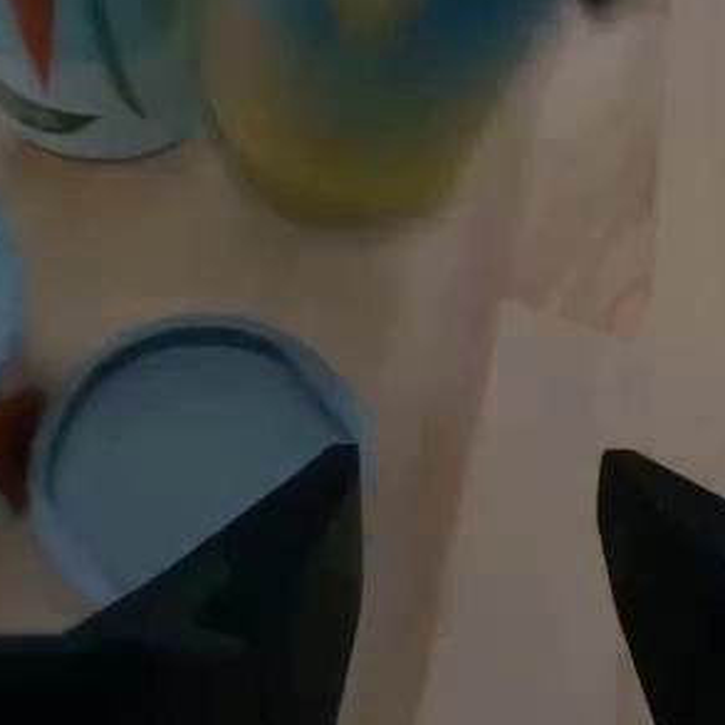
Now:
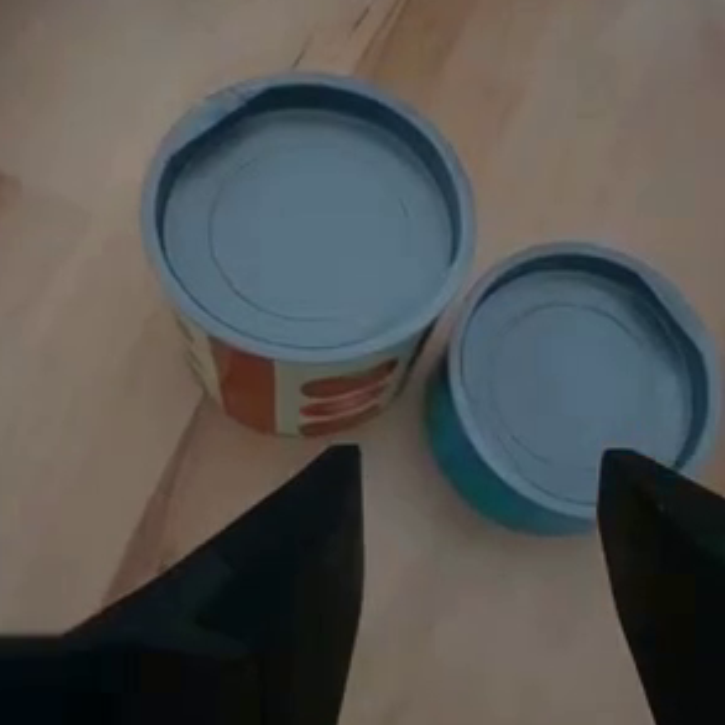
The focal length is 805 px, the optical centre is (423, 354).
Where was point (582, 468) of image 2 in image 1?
hidden
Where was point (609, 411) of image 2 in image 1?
[249, 501]
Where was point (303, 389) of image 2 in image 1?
out of view
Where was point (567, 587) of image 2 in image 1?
hidden
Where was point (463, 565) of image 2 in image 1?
hidden
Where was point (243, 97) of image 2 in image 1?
out of view
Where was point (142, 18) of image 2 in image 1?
out of view
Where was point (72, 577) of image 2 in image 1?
out of view
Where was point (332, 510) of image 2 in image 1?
on the gripper
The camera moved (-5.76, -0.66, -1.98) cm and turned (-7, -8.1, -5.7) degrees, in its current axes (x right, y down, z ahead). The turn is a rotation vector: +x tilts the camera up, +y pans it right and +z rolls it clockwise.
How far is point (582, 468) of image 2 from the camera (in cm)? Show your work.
Match in image 1: hidden, so can't triangulate
Estimated depth ≈ 18.3 cm
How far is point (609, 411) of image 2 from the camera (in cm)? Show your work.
Match in image 1: (249, 501)
Lens distortion: small
Without the rotation = (249, 501) rotated by (7, 8.1, 5.7) degrees = (358, 387)
Shift in x = 358 - 609 = -251 px
Pixels from centre = 358 - 423 = -65 px
Depth = (focal length * move right - pixels from centre * move ahead) / shift = (805 * (-5.76) - (-65) * (-1.98)) / (-251) = (-4636.8 - 128.7) / (-251) = -4765.5 / (-251) = 19.0 cm
